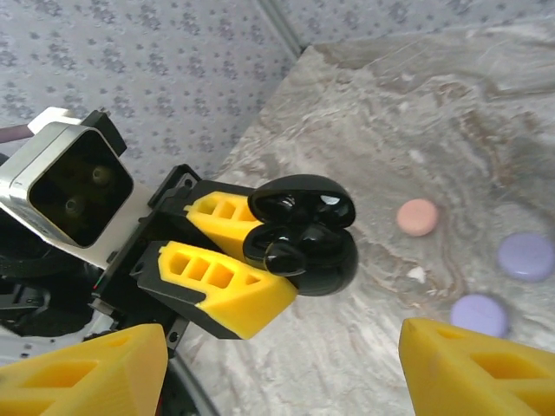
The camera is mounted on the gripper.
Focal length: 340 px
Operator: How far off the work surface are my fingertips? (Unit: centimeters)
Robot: 31.5
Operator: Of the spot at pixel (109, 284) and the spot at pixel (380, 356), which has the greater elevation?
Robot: spot at pixel (109, 284)
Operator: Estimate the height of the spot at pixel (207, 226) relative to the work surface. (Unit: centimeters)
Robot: 29.9
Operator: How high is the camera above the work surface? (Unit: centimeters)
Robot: 39.5
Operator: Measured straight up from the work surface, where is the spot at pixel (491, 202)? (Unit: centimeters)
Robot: 0.0
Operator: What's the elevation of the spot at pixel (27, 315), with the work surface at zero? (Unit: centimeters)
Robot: 29.8
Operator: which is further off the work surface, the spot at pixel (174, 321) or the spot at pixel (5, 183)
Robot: spot at pixel (5, 183)
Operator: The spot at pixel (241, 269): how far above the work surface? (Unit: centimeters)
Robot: 29.5
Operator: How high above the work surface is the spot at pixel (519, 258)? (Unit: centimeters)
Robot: 1.8
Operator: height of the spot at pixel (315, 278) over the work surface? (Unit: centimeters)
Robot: 28.3
